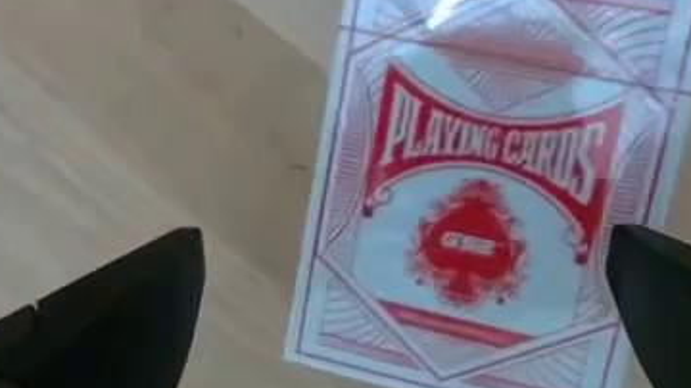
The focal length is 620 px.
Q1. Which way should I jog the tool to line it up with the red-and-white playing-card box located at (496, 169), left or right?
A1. The answer is right.

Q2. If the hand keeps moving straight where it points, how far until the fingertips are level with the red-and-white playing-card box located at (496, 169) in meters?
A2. Approx. 0.009 meters.

